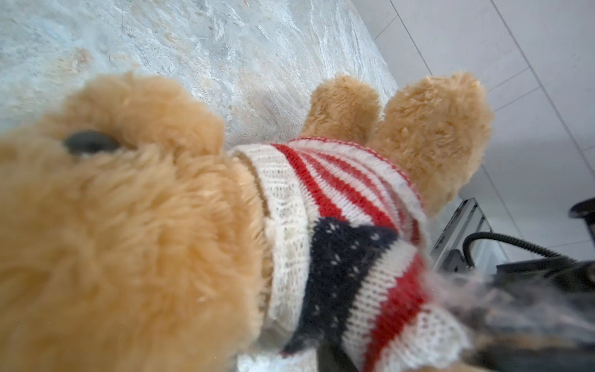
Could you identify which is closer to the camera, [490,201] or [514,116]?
[514,116]

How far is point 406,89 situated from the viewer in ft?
0.516

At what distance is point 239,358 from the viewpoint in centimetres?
15.7

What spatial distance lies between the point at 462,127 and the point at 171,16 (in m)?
0.270

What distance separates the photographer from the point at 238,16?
0.305m

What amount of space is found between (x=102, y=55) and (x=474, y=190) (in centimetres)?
67.2

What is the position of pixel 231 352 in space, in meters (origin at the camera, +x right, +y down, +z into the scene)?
(-0.018, 0.043, 0.061)

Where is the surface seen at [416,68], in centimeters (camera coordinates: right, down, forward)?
(26.2, -24.0, 57.6)

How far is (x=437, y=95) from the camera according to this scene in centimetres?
14.7

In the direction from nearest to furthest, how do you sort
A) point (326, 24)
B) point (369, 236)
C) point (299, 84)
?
point (369, 236)
point (299, 84)
point (326, 24)

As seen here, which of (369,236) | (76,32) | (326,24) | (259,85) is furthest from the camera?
(326,24)

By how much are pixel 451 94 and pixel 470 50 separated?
486mm

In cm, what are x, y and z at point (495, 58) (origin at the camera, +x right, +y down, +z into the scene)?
(36.6, -21.8, 49.7)

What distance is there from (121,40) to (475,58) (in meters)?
0.595

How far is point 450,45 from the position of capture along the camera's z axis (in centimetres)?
53.3

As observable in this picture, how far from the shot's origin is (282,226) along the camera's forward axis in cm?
8.0

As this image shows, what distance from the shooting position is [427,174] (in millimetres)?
141

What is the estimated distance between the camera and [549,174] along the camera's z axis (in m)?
0.485

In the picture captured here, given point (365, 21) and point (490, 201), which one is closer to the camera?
point (490, 201)

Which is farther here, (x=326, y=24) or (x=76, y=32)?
(x=326, y=24)

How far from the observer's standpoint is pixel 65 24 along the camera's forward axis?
0.568 ft

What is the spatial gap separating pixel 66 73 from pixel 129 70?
4.2 centimetres

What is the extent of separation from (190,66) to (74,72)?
0.093 metres
